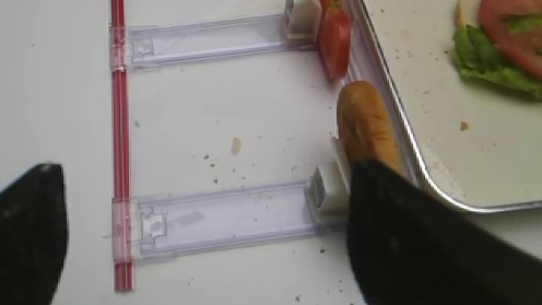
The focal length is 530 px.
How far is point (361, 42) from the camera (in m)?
0.400
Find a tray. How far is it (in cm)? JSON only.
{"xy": [479, 141], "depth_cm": 35.2}
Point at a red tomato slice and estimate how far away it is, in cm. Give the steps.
Pixel: (336, 23)
Edges: (332, 81), (336, 10)
Span in the image = √((336 − 332)² + (81 − 10)²) = 71 px
Physical span ≈ 4.8 cm
Distance = focal length × physical span ÷ span in the image = 530 × 4.8 ÷ 71 = 35.8 cm
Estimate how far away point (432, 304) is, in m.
0.082
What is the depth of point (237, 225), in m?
0.329
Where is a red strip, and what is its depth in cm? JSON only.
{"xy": [121, 141], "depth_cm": 36.4}
